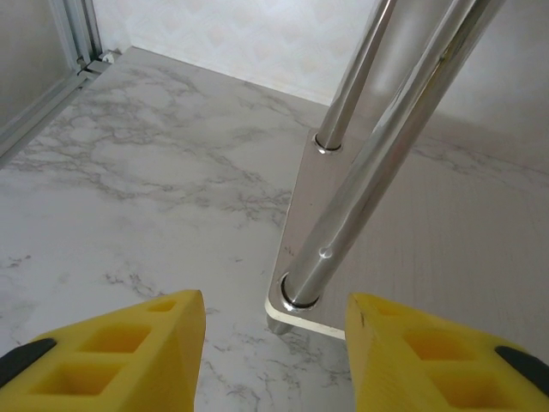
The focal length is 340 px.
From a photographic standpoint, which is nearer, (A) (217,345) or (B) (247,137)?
(A) (217,345)

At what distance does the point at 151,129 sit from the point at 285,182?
16.7 cm

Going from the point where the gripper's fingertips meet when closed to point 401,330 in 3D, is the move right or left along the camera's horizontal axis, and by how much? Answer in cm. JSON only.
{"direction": "right", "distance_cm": 2.6}

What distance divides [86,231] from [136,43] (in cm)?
31.3

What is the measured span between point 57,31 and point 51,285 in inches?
14.20

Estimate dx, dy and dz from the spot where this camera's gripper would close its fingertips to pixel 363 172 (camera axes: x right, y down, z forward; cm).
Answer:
(3.5, -4.2, 3.9)

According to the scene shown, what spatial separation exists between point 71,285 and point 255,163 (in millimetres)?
216

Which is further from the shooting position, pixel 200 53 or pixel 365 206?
pixel 200 53

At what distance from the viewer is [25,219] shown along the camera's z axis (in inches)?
11.51

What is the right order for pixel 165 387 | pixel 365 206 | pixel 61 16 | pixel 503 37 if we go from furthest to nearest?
pixel 61 16
pixel 503 37
pixel 365 206
pixel 165 387

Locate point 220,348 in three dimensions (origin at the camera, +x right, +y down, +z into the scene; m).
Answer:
(-0.041, 0.112, 0.261)

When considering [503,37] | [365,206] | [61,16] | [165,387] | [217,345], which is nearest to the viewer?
[165,387]

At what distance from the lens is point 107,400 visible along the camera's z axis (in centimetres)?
4.9

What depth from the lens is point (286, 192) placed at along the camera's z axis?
36.9 cm

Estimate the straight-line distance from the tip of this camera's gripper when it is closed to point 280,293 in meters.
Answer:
0.14

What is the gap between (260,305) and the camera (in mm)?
288

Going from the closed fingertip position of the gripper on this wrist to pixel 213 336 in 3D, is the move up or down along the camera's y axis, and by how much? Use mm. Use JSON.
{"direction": "down", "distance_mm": 75}

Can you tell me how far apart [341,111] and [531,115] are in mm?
305

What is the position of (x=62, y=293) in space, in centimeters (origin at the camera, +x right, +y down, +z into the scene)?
(-16.6, 7.0, 26.2)

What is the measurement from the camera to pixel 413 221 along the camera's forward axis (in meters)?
0.29

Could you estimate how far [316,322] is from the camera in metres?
0.22

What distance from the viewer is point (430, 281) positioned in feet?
0.85

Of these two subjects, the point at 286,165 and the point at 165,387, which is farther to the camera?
the point at 286,165

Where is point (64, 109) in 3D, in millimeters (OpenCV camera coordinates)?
(-238, -109, 380)

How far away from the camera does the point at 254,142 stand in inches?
16.01

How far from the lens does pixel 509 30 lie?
0.36m

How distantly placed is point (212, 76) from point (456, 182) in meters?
0.34
